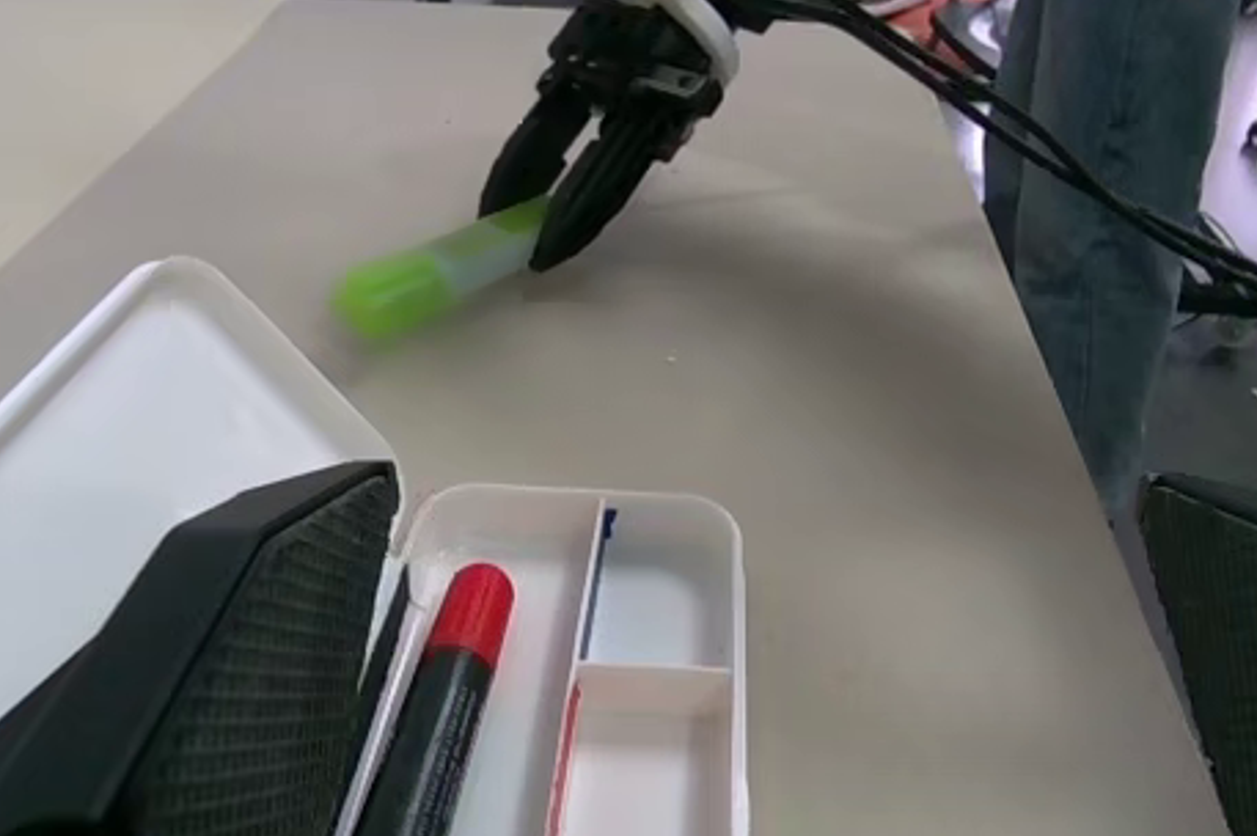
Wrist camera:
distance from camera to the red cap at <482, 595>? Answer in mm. ~272 millimetres.
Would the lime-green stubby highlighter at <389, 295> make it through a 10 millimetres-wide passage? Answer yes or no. No.
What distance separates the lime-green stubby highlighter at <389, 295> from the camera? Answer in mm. ~380 millimetres.
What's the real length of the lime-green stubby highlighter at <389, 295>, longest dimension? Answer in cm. ~8.0 centimetres.
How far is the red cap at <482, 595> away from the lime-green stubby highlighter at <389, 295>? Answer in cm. ~15.0 centimetres.
